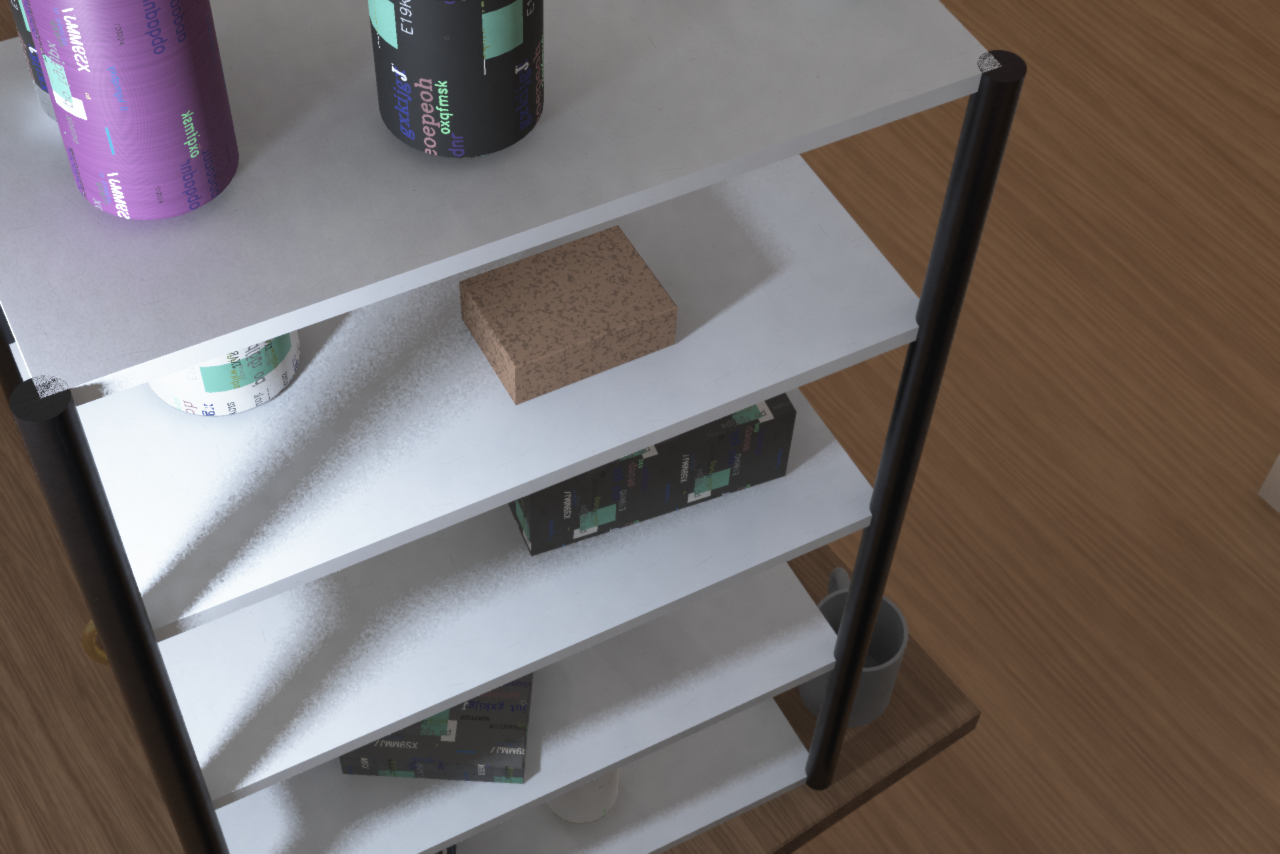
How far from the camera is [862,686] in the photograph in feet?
4.12

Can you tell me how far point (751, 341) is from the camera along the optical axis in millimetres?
868

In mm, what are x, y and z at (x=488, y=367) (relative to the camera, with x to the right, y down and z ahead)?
(-74, -29, 851)

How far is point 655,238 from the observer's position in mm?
909

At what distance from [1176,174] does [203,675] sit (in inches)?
91.57

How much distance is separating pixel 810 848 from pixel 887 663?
3.100 ft

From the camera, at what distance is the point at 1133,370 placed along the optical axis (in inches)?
103.10

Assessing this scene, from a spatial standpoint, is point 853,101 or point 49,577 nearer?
point 853,101

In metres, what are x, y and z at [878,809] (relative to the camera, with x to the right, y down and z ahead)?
(0.295, 0.474, 2.158)

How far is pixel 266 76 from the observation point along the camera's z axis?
73.0 centimetres

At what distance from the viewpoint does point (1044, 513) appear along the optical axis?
244.8 cm

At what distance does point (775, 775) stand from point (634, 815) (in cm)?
10.8

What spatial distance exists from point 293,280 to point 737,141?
191 millimetres

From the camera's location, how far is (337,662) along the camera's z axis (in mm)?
934

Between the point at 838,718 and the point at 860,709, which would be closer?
the point at 838,718

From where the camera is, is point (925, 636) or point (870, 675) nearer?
point (870, 675)

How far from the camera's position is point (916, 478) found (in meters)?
2.48
